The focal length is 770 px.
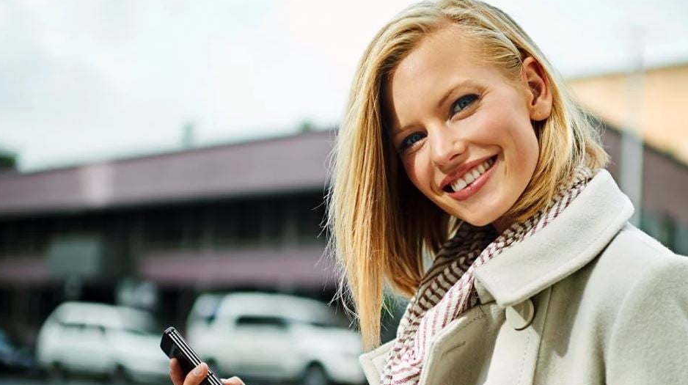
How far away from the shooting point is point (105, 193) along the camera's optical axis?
27634 millimetres

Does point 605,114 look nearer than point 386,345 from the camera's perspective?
No

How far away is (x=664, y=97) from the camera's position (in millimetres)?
23583

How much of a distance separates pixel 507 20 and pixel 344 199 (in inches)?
16.3

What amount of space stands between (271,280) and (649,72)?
13.3 m

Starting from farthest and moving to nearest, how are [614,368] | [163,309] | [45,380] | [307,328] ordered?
[163,309] → [45,380] → [307,328] → [614,368]

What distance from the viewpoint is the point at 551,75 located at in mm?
1234

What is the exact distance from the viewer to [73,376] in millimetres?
17242

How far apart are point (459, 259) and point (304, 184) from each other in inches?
820

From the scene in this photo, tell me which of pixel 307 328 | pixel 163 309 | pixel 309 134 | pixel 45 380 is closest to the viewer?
pixel 307 328

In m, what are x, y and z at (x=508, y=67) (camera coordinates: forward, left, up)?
(1.20, -0.26, 0.19)

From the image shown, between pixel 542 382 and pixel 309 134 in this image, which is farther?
pixel 309 134

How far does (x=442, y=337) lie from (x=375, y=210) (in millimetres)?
294

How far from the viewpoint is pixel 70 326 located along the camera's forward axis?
57.0ft

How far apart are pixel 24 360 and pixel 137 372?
4141mm

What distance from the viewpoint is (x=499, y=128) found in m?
1.15

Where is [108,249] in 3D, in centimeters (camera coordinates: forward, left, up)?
(2735, 833, -202)

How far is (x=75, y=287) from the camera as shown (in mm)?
28589

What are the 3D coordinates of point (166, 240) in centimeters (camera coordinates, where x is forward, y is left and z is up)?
(2687, 618, -168)

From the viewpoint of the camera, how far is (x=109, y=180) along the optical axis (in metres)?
27.5

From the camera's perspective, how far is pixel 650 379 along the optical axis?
928 millimetres

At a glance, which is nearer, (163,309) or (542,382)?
(542,382)

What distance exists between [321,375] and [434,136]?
42.7ft
